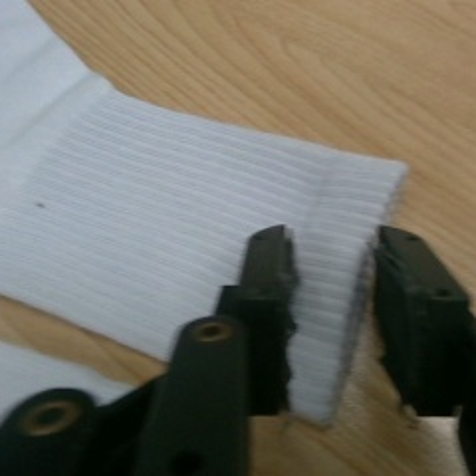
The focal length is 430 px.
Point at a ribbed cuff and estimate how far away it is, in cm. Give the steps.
Location: (157, 183)
Endpoints: (153, 353), (220, 123)
Size in pixels = sqrt((220 - 153)^2 + (353 - 123)^2) = 240 px
Real size: about 7.2 cm
Depth = focal length * real size / size in pixels = 430 * 7.2 / 240 = 12.9 cm
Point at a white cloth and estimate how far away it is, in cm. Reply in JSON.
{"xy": [72, 199], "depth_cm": 13.0}
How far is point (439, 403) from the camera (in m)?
0.074
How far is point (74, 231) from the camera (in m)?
0.126
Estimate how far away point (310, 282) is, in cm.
9.3
